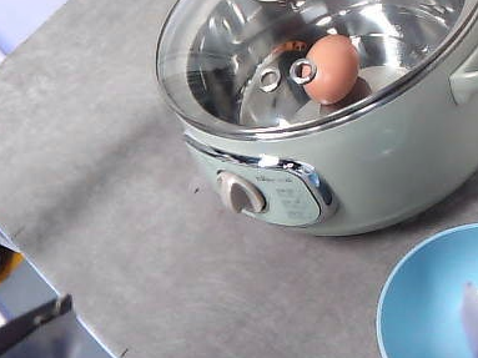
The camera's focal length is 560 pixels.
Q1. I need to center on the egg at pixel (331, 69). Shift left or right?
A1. Right, I think.

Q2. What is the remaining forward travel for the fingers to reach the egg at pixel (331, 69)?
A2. 305 mm more.

